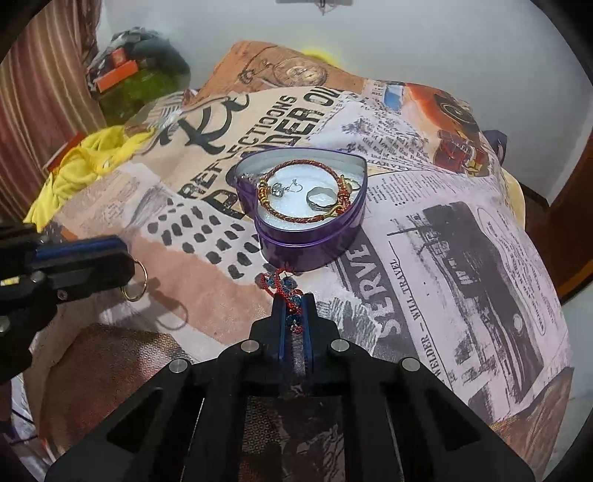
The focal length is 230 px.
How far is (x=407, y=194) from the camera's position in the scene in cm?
17.7

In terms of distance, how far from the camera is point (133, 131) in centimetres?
73.0

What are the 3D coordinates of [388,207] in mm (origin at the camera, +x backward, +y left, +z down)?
(-170, -80, -31)

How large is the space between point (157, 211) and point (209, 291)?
8.3cm

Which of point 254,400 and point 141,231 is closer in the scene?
point 254,400

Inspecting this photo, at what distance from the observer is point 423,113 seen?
0.396 m

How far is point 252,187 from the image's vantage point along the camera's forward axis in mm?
147

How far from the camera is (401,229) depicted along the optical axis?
15.3 centimetres

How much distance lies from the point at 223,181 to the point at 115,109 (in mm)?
1652

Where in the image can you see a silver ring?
(319,197)

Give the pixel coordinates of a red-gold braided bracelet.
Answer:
(297, 217)

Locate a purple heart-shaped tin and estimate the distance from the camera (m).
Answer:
[314,241], 0.125 m

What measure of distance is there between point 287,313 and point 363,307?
43 mm

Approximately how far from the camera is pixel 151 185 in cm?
17.0

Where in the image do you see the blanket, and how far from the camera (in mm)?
(463, 230), 147 mm

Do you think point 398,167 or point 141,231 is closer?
point 141,231

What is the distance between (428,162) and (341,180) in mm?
165

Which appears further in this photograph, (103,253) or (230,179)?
(230,179)

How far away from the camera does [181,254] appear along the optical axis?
141mm

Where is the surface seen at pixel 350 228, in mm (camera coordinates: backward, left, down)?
(-137, -38, -10)

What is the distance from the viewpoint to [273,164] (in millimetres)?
171
